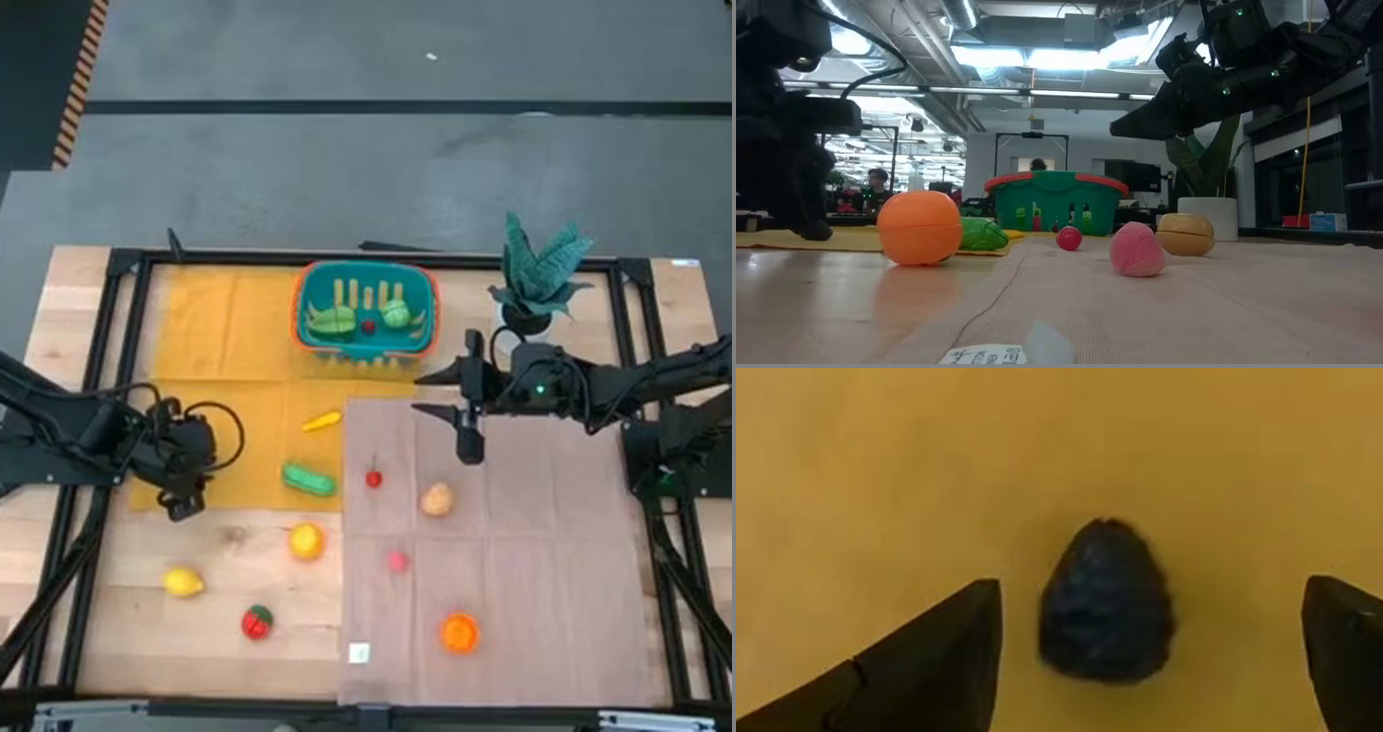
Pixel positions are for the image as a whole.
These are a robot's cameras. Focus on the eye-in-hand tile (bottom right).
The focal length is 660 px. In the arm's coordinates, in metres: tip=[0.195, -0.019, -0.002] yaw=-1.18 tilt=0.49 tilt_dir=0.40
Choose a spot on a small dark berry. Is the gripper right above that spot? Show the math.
Small dark berry: pixel (1104, 603)
Going straight down, the gripper lands at: (1137, 611)
Gap right in the picture ≈ -0.006 m
Gap up in the picture ≈ 0.001 m
Picture right, in the arm's axes = (cos(yaw), sin(yaw)) = (cos(-1.18), sin(-1.18)) = (0.381, -0.925)
Picture up, in the arm's axes = (-sin(yaw), cos(yaw)) = (0.925, 0.381)
Move = gap right · picture right + gap up · picture up = -0.006 · (0.381, -0.925) + 0.001 · (0.925, 0.381) = (-0.001, 0.006) m
Target = tip + move = (0.195, -0.019) + (-0.001, 0.006) = (0.194, -0.013) m
Length of the move = √((-0.001)² + 0.006²) = 0.006 m
Lined up (within 0.02 m)? 0.006 < 0.02, so yes
